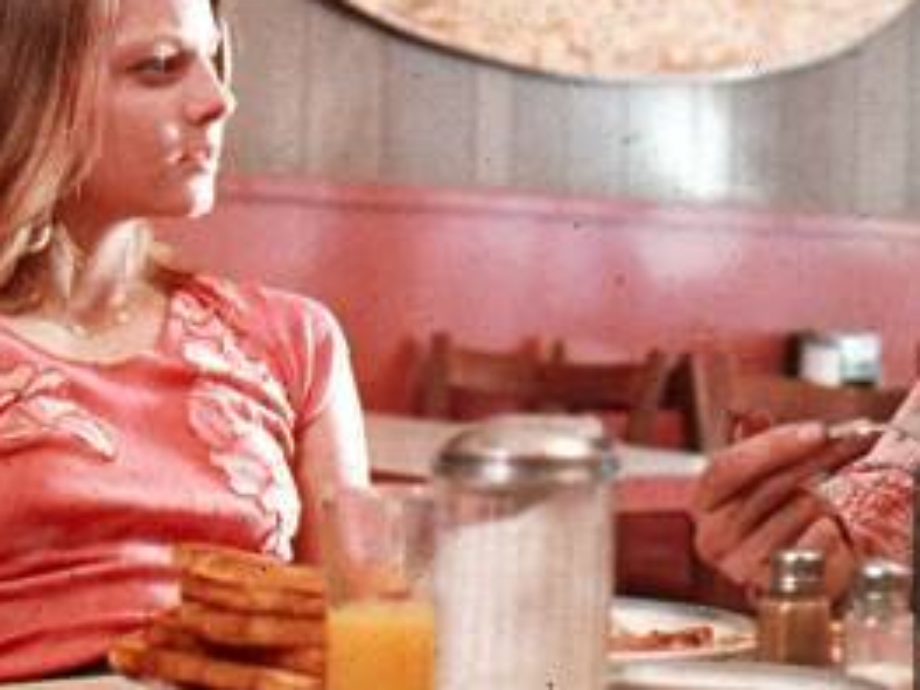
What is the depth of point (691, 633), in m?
1.302
